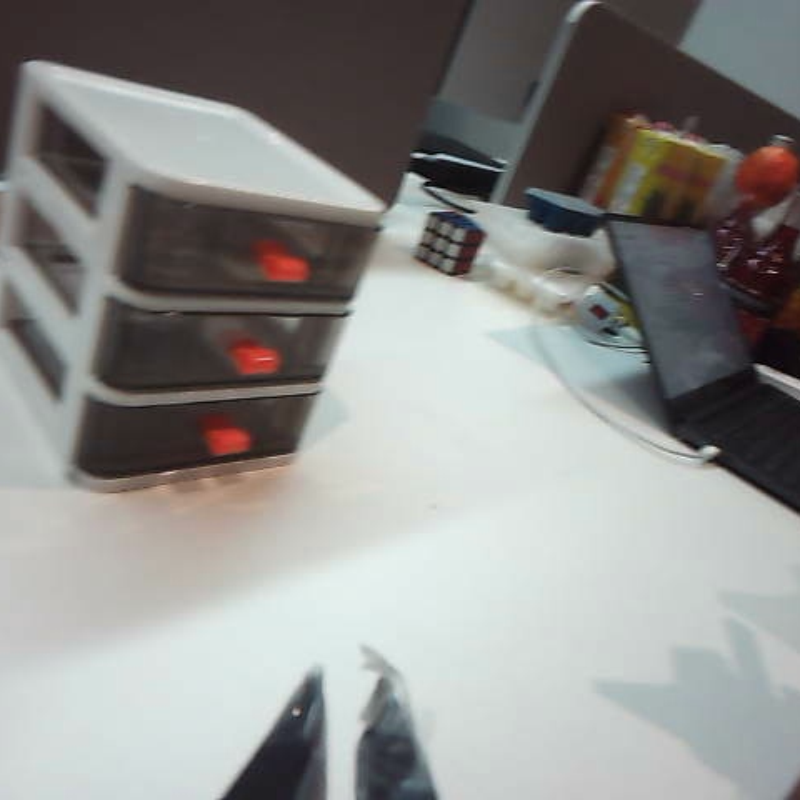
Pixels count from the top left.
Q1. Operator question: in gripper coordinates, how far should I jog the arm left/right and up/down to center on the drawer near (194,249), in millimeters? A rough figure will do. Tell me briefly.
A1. Shift 95 millimeters to the left and 24 millimeters down.

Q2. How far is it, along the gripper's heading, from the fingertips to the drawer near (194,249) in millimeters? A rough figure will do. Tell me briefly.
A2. 260 millimeters more.

